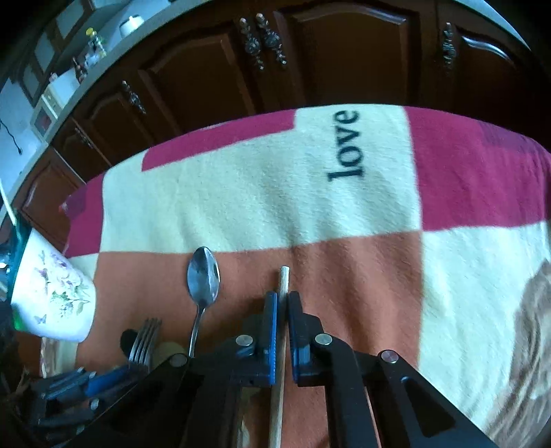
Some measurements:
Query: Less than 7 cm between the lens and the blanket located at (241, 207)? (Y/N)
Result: N
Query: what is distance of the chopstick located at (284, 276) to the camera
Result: 13.0 cm
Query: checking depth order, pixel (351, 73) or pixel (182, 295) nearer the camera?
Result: pixel (182, 295)
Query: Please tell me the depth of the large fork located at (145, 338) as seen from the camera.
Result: 13.3 cm
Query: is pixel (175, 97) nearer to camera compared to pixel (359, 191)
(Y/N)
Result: N
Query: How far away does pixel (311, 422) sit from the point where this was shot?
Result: 8.9 cm
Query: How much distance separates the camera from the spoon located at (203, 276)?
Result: 14.3 cm
